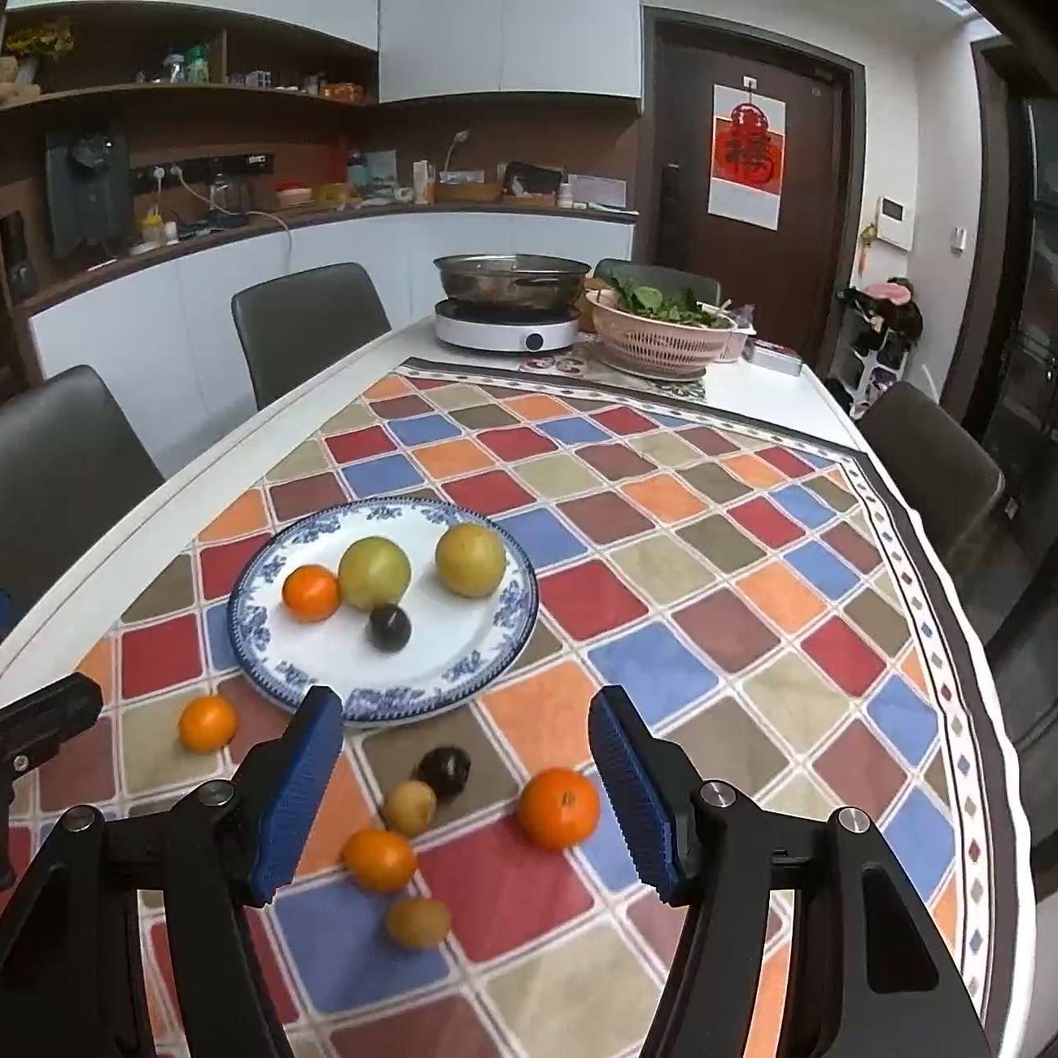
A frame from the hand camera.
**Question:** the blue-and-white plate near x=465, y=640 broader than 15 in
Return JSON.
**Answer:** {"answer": false}

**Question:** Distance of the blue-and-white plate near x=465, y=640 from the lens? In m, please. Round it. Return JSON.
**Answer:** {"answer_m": 0.32}

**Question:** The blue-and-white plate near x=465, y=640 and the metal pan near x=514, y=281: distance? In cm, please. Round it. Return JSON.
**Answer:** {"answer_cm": 57}

